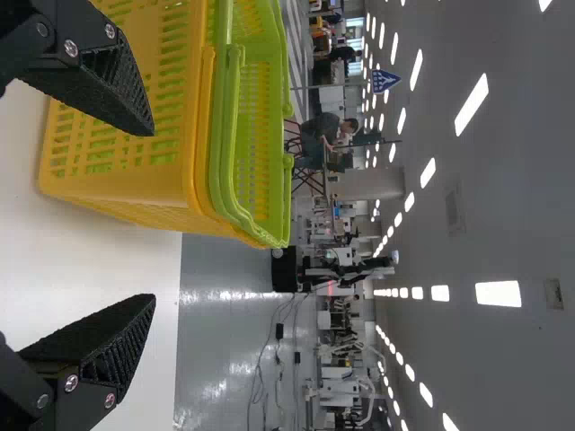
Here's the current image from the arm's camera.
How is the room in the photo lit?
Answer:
By rows of bright ceiling lights.
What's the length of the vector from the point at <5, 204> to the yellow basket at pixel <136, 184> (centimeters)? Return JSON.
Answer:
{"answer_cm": 12.3}
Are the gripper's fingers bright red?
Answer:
No, they're black.
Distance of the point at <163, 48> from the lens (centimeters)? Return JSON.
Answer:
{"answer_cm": 32.4}
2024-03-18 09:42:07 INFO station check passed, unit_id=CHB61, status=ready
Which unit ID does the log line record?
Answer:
The log line records unit ID CHB61.
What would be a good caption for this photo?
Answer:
A gripper reaches toward stacked plastic baskets on a white surface in a large workspace.
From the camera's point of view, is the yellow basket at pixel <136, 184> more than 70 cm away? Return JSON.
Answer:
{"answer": false}
